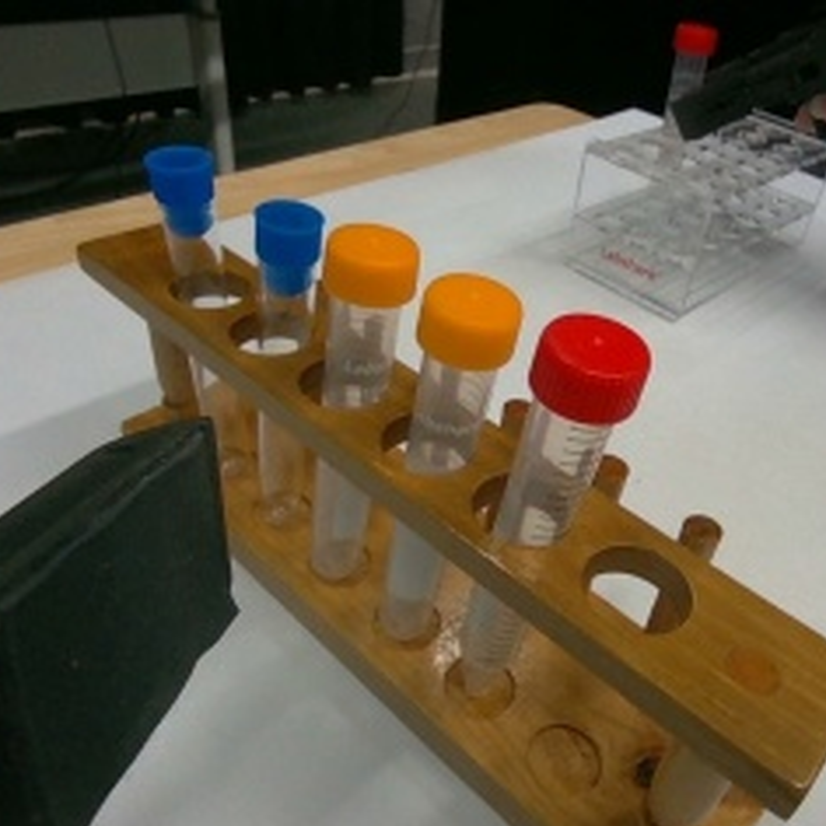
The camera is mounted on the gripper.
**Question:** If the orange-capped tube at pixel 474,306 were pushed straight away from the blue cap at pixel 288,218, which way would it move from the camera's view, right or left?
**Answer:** right

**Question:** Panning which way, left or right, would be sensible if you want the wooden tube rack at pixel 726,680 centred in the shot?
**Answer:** right

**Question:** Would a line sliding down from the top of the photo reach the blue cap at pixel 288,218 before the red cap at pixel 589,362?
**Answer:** yes

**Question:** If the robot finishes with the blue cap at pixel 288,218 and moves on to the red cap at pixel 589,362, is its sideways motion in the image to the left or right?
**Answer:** right

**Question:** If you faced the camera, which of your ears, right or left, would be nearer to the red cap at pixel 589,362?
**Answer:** left

